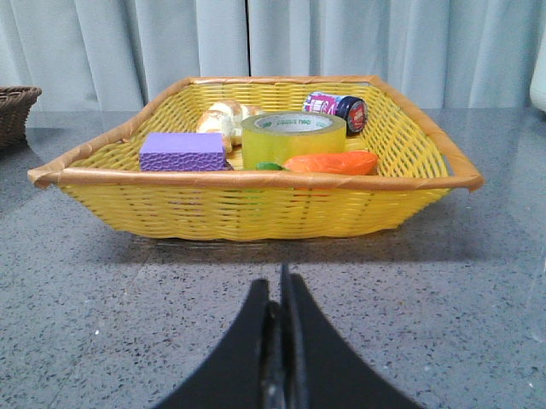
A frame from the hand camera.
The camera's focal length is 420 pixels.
In the gripper's forward direction, the gap from the tips to the yellow wicker basket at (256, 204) measures 16.1 centimetres.
The axial distance from the jaws to the tape is 28.7 centimetres.
The separation between the fingertips and the purple block measures 21.1 centimetres.
